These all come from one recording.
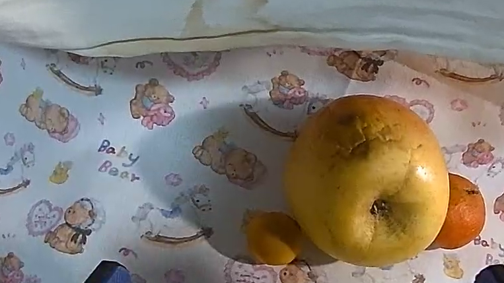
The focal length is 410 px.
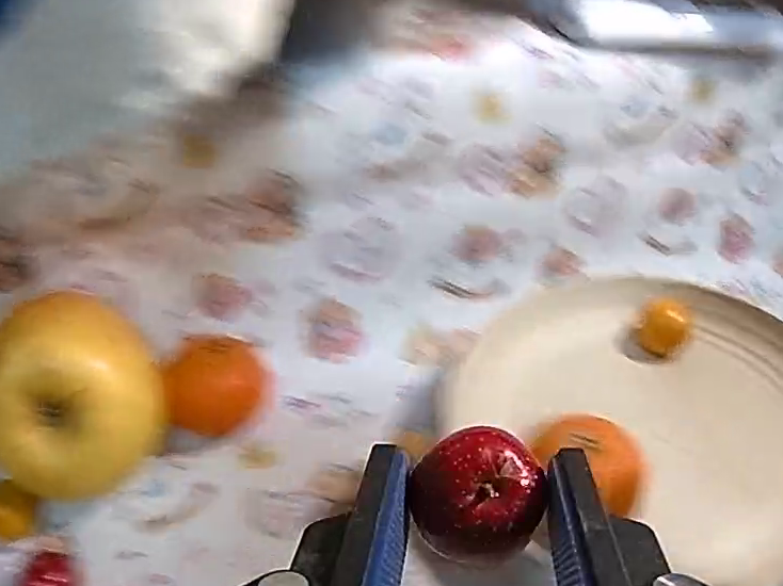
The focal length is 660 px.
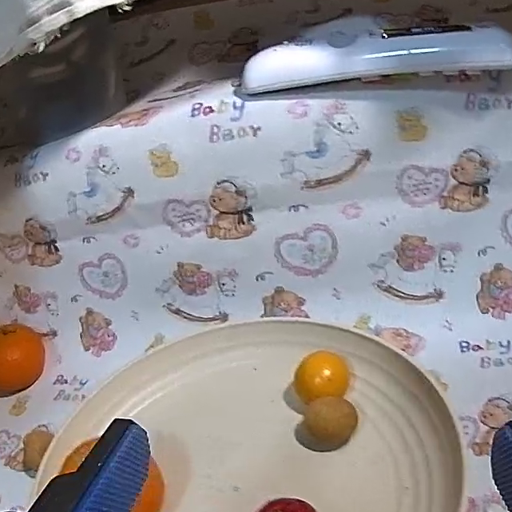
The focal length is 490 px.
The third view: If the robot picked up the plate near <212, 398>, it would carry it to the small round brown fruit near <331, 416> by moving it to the right in the frame.
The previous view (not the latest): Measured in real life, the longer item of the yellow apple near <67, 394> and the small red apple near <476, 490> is the yellow apple.
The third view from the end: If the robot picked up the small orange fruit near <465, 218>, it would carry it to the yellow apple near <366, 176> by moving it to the left in the frame.
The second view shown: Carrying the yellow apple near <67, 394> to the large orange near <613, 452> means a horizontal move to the right in the frame.
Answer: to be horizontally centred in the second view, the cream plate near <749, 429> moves left.
